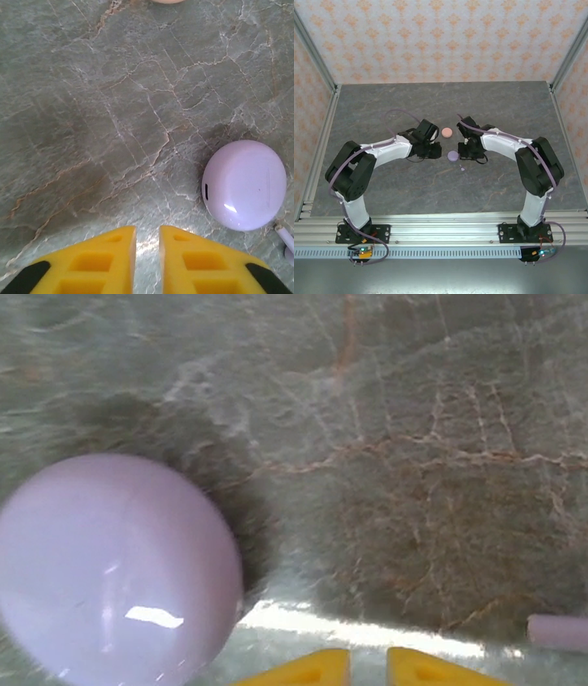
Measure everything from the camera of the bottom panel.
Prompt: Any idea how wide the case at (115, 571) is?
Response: ~0.047 metres

